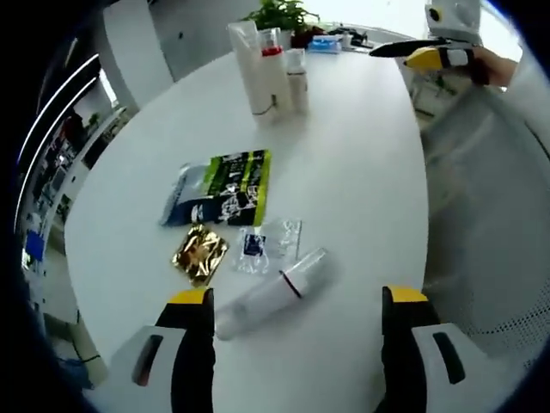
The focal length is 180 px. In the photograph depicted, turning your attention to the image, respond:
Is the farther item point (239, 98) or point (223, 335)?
point (239, 98)

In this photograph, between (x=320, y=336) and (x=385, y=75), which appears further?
(x=385, y=75)

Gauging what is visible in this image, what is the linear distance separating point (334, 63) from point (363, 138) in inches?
18.80

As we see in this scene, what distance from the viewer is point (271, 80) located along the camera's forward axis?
23.4cm

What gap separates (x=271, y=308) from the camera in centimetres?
12.9

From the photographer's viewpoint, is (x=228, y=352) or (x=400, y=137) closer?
(x=228, y=352)

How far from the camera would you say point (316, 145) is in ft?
0.81

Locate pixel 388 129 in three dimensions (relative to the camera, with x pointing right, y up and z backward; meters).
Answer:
(0.162, 0.140, -0.256)

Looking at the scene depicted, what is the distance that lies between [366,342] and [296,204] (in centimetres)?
16.1

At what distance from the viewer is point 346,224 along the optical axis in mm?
184

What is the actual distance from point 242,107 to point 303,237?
0.31m

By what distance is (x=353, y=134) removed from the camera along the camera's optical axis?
253 millimetres

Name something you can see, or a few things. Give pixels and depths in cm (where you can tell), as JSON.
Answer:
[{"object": "clear sachet", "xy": [269, 246]}, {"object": "white table", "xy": [361, 172], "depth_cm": 21.5}, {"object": "green-and-black pouch", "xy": [225, 187], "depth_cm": 22.1}, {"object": "small spray bottle", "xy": [297, 80], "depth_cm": 23.0}, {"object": "gold foil packet", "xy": [200, 255], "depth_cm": 18.1}, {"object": "clear-capped white bottle", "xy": [274, 294]}]

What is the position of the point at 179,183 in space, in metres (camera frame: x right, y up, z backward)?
(-0.177, 0.044, -0.240)

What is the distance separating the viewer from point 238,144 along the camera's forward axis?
10.49 inches

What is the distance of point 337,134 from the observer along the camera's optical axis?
0.837ft

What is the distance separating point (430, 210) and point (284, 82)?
285mm

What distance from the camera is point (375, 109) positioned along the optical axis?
290 mm
